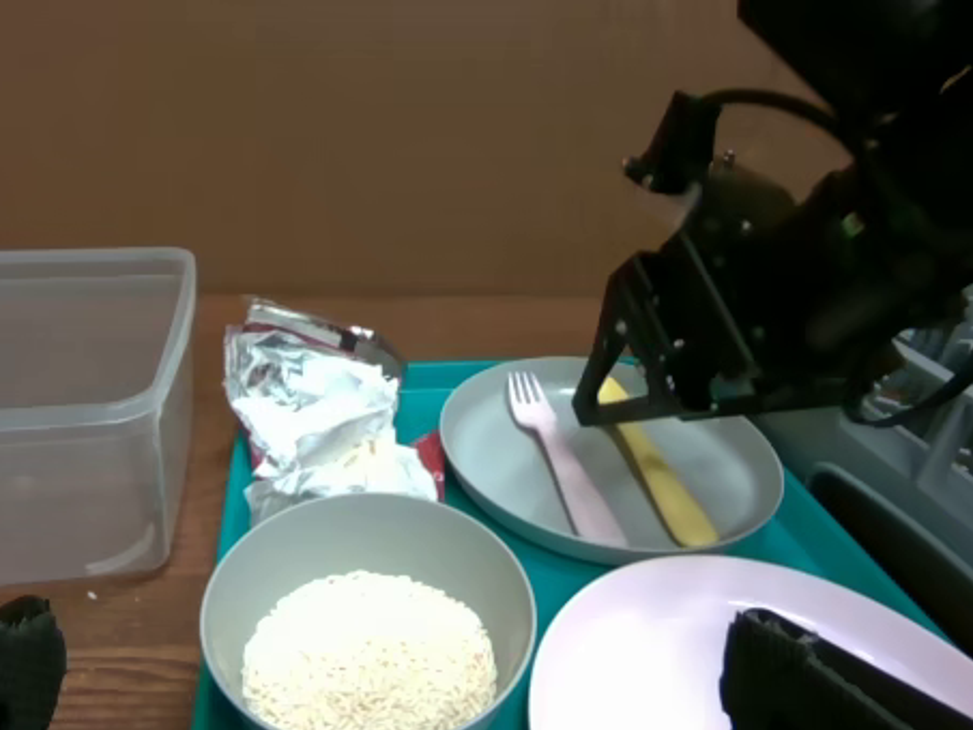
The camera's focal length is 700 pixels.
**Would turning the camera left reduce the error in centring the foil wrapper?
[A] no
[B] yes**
B

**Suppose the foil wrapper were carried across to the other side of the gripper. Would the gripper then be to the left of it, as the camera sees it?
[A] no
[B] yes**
B

